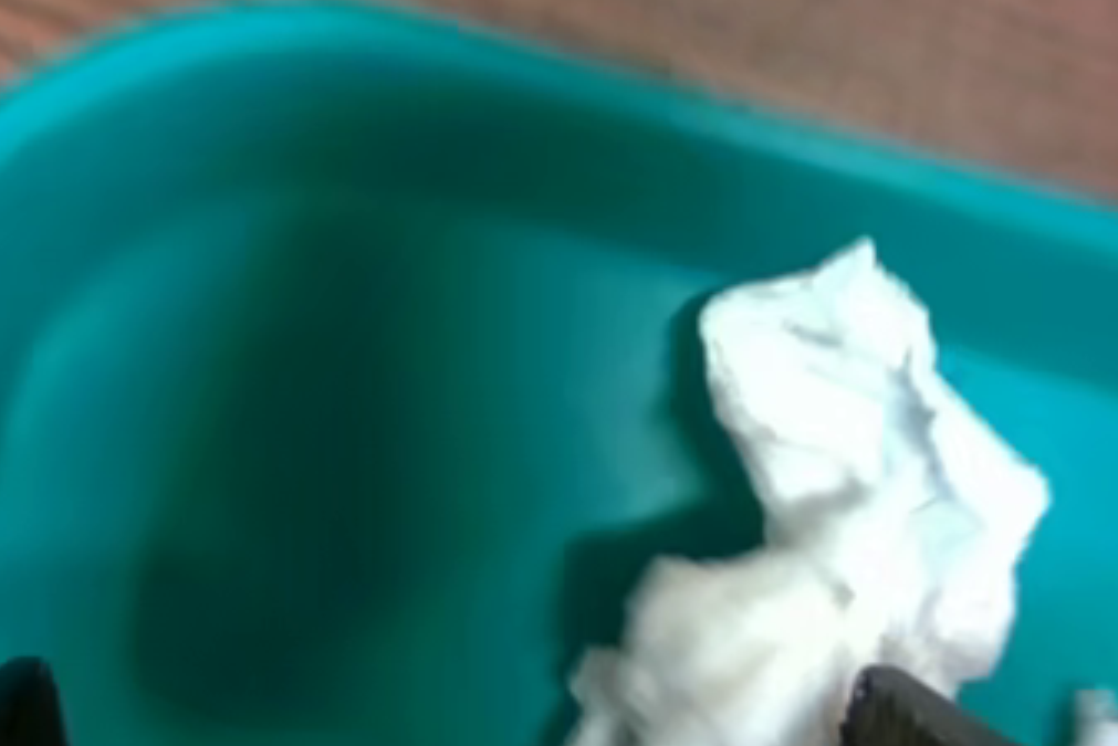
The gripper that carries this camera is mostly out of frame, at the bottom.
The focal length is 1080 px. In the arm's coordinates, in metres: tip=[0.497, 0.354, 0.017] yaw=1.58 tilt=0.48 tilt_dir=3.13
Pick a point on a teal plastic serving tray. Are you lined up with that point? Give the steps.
Teal plastic serving tray: at (247, 435)
Going straight down, the gripper lands at: (445, 670)
Gap right in the image ~ -0.021 m
Gap up in the image ~ 0.024 m
Image right, in the arm's axes = (cos(yaw), sin(yaw)) = (cos(1.58), sin(1.58)) = (-0.009, 1.000)
Image up, in the arm's axes = (-sin(yaw), cos(yaw)) = (-1.000, -0.009)
Move = gap right * image right + gap up * image up = -0.021 * (-0.009, 1.000) + 0.024 * (-1.000, -0.009) = (-0.024, -0.021) m
Target = tip + move = (0.497, 0.354) + (-0.024, -0.021) = (0.473, 0.333) m
Length of the move = sqrt((-0.024)**2 + (-0.021)**2) = 0.032 m
Lined up (within 0.02 m)? 0.032 >= 0.02, so no
